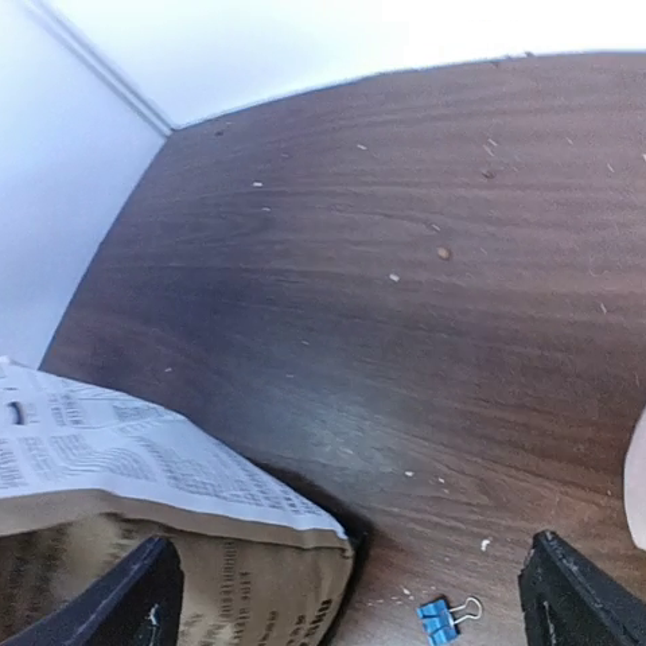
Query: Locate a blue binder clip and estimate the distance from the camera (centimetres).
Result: (444, 619), 21.5 cm
